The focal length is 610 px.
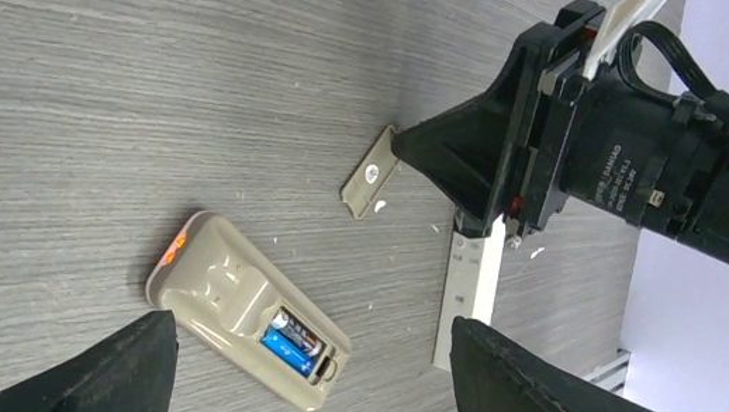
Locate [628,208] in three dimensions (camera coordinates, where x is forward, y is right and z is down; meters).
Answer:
(0.272, 0.114, 0.002)

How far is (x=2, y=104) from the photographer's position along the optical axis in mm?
203

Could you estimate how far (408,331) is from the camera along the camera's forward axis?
414mm

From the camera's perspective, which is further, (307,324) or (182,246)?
(307,324)

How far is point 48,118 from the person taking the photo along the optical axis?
0.709ft

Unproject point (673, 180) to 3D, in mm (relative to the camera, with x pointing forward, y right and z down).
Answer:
(257, 125, -10)

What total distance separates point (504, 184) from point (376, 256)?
0.340 feet

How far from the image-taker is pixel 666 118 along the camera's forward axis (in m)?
0.263

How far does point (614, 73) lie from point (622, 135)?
0.105 ft

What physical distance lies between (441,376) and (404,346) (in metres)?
0.062

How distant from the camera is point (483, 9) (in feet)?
1.386

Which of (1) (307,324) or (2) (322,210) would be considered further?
(2) (322,210)

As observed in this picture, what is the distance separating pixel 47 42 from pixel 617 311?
0.706 m

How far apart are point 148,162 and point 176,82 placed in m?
0.036

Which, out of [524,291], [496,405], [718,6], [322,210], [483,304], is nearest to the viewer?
[496,405]

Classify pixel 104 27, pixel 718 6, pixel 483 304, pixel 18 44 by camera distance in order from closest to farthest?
pixel 18 44
pixel 104 27
pixel 483 304
pixel 718 6

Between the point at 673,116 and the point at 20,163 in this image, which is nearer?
the point at 20,163

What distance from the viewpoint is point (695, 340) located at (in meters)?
0.751

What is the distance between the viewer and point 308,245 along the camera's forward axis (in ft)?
1.075

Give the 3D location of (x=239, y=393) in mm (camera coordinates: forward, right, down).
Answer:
(305, -64, 97)

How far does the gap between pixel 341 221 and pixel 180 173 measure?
0.358ft

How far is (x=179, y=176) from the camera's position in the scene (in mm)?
261

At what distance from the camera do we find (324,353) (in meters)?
0.319
